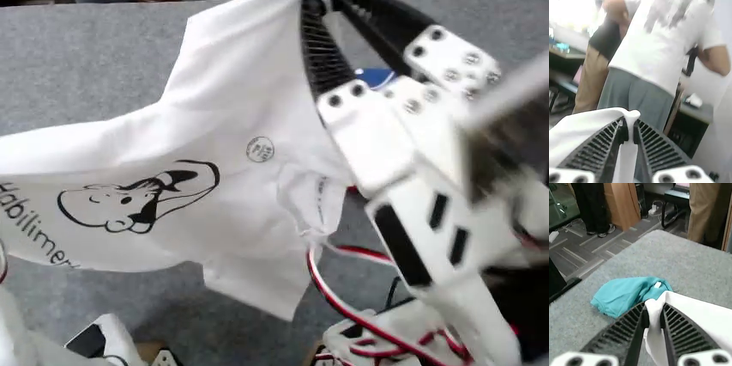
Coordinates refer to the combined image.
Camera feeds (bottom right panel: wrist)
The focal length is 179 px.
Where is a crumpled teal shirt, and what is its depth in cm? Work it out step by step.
Location: (628, 293)
Edge pixels: (596, 307), (658, 278)
Size in the image = sqrt((658 - 596)**2 + (307 - 278)**2) = 68 px
Real size ~ 17.8 cm
Depth = focal length * real size / size in the image = 179 * 17.8 / 68 = 46.9 cm
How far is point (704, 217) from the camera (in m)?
1.409
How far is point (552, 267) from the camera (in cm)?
127.7
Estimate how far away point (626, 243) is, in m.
1.892
